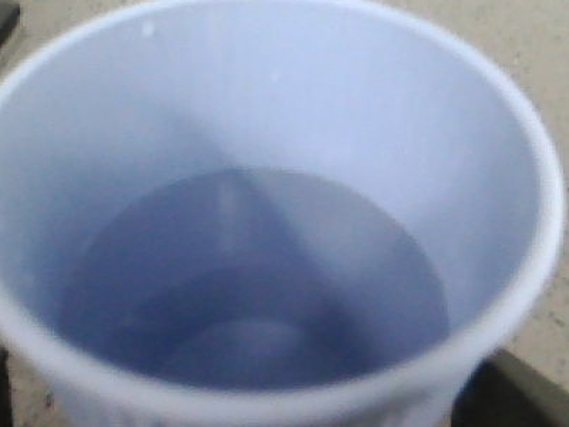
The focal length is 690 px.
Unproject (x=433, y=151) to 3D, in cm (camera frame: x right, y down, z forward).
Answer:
(2.5, -1.1, 12.1)

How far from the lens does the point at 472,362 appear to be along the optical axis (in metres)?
0.08

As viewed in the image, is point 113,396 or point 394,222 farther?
point 394,222

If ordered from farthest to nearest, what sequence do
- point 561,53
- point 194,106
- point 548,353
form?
point 561,53 → point 548,353 → point 194,106

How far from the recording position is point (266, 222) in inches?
6.08

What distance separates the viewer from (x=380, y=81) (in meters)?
0.13

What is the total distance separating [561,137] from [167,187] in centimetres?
17.9

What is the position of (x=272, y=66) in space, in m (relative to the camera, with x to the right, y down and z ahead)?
(-0.002, -0.028, 0.133)

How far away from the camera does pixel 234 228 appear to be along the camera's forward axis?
0.15 m

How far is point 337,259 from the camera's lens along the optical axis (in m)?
0.15

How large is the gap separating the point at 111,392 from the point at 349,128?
0.257ft

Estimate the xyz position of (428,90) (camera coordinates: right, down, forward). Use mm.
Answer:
(24, -21, 120)

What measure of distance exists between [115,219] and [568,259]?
0.503 ft

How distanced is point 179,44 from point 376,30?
0.04 meters

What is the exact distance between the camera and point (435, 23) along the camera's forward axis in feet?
1.04

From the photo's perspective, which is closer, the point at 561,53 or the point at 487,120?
the point at 487,120

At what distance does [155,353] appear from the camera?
0.526 feet

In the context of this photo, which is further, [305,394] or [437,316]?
[437,316]

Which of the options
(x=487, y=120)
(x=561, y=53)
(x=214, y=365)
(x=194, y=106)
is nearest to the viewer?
(x=487, y=120)

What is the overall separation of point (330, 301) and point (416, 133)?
5.2 centimetres

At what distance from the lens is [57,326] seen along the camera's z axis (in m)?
0.12

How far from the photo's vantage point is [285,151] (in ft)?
0.47
